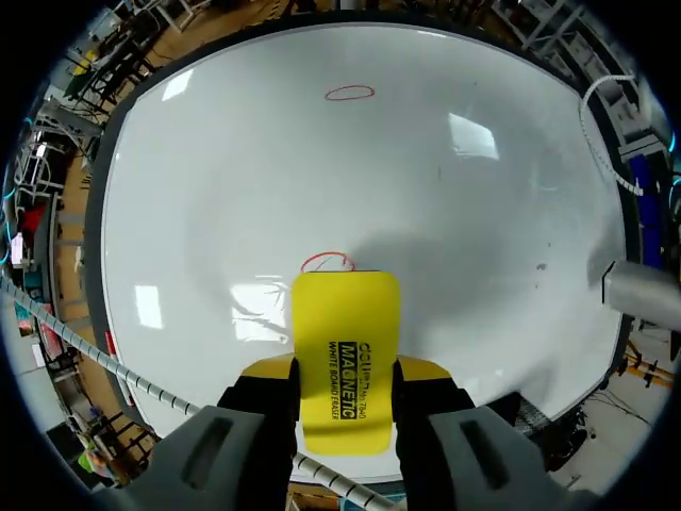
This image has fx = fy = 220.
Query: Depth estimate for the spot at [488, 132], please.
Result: It's about 16.3cm away.
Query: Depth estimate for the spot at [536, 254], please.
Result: I'd say 16.3cm.
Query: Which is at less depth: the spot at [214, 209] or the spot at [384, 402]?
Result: The closer one is the spot at [384, 402].
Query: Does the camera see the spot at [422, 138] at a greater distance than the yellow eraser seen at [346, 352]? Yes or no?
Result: yes
